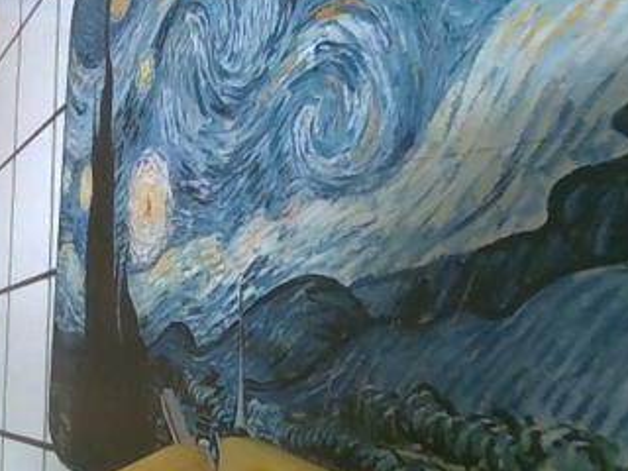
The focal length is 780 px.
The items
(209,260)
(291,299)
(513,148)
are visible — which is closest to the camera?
(513,148)

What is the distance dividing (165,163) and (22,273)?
1.316ft

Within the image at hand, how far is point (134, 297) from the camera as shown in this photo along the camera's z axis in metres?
0.155

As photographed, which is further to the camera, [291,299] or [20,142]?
[20,142]

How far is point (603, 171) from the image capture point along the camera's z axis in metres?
0.072

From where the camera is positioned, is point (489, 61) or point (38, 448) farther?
point (38, 448)

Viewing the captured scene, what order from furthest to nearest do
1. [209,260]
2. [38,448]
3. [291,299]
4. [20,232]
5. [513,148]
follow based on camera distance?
[20,232] → [38,448] → [209,260] → [291,299] → [513,148]

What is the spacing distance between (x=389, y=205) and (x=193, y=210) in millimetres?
52

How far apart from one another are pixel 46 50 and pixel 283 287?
1.459 feet

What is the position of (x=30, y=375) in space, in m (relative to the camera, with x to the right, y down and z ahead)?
(-0.178, 0.089, 0.472)

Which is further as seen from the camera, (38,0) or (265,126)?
(38,0)

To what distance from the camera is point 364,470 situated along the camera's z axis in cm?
9.6

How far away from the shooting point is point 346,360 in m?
0.101

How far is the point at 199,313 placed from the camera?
0.133m

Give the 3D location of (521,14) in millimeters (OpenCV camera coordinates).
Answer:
(20, -22, 80)

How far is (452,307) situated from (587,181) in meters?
0.021

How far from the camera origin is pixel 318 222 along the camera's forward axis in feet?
0.348

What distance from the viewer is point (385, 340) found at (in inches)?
3.73

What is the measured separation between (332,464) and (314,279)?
24mm

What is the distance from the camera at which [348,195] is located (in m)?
0.101

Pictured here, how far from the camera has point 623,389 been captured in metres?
0.070

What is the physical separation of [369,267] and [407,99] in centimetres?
2.1

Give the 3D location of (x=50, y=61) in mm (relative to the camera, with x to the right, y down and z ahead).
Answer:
(-175, -116, 492)
